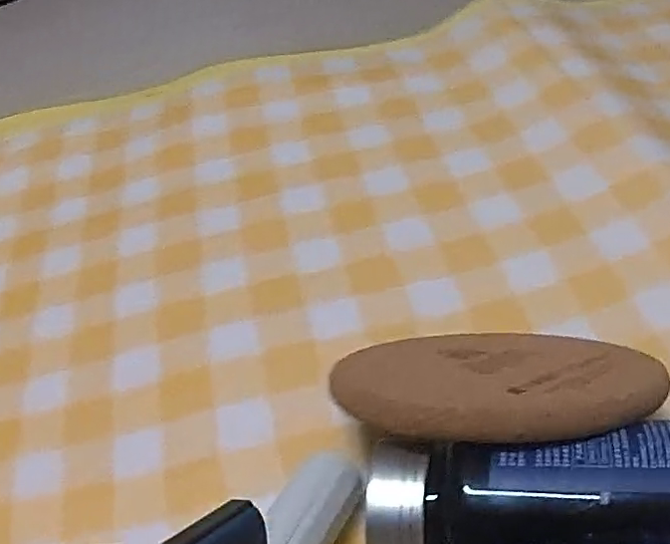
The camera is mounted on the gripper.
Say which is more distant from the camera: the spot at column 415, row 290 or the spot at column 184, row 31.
the spot at column 184, row 31
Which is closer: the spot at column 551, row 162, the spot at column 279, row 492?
the spot at column 279, row 492
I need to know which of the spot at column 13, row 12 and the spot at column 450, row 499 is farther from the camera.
the spot at column 13, row 12
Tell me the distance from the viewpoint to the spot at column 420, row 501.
17.0 centimeters
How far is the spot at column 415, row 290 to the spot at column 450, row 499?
12.9 centimeters
